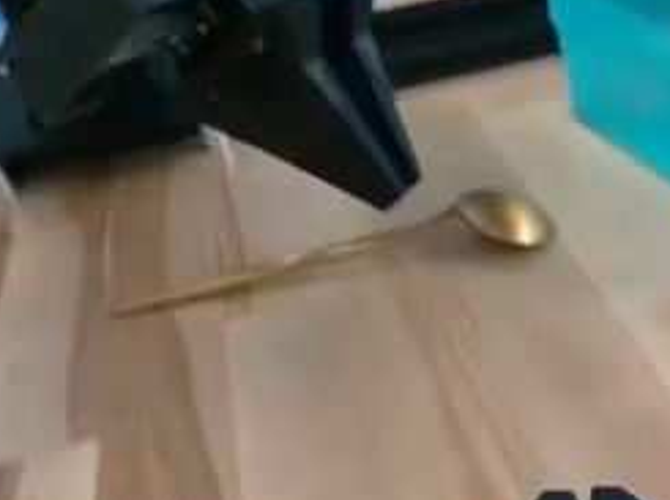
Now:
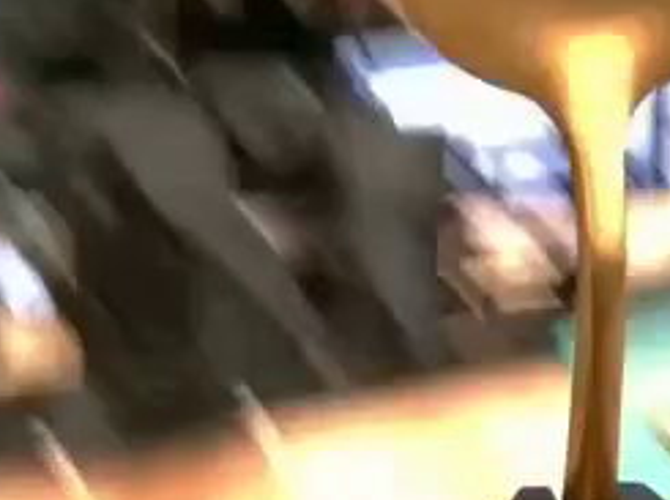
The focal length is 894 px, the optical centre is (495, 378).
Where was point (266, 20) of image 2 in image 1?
out of view
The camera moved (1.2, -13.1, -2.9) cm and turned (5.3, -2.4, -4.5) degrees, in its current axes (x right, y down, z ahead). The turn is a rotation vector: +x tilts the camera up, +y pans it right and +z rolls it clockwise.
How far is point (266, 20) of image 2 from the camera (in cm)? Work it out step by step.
In image 1: out of view, so can't triangulate
Depth ≈ 21.4 cm
